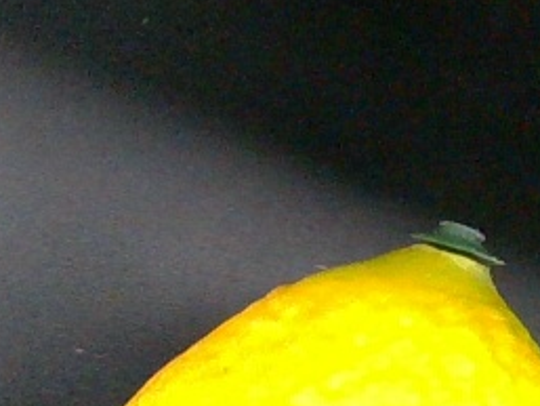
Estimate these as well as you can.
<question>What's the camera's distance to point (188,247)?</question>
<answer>17.7 cm</answer>
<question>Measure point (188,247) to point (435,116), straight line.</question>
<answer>6.2 cm</answer>
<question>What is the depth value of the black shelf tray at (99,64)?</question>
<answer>18.6 cm</answer>
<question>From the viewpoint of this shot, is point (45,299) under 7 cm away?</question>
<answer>no</answer>
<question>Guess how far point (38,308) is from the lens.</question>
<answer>17.4 cm</answer>
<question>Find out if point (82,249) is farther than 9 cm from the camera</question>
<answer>yes</answer>
